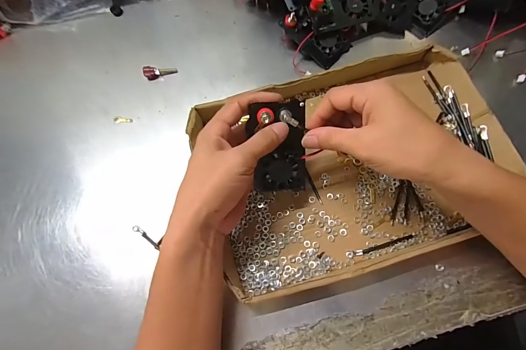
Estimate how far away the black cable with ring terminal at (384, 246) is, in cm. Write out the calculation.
Endpoints: (346, 256), (414, 236)
True size ≈ 7.5 cm
Apparent size = sqrt((414 - 346)^2 + (256 - 236)^2) = 71 px
Focal length ≈ 280 px
Distance from the camera = focal length * true size / apparent size = 280 * 7.5 / 71 = 29.6 cm
